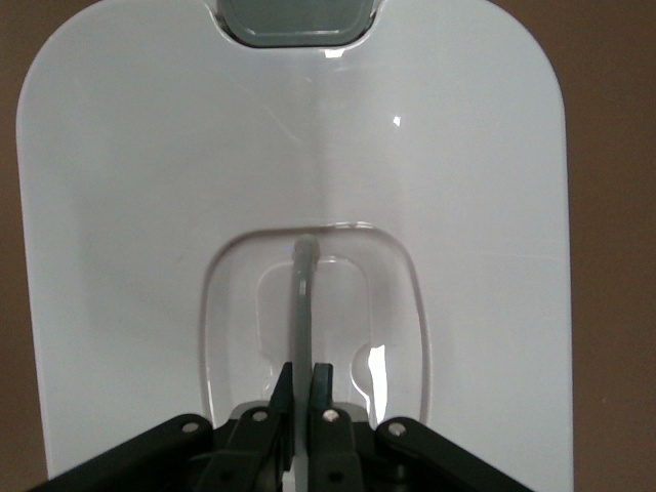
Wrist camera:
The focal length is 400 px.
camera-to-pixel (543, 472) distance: 177 mm
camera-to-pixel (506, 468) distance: 175 mm
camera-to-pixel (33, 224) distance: 161 mm
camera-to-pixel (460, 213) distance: 171 mm
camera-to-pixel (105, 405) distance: 169 mm
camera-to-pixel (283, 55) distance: 162 mm
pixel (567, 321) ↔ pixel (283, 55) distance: 167 mm
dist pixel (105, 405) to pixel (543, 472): 196 mm
